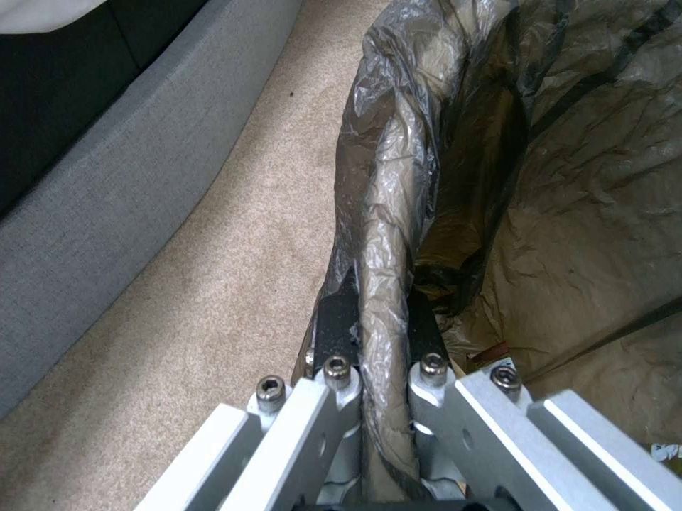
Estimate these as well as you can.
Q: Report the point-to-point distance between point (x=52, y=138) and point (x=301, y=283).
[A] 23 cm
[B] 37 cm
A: [B] 37 cm
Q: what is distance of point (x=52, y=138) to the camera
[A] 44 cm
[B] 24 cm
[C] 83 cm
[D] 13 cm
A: [A] 44 cm
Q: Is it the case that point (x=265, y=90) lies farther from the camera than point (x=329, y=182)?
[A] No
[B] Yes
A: [B] Yes
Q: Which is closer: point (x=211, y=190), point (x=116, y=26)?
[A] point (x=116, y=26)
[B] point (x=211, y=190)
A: [A] point (x=116, y=26)
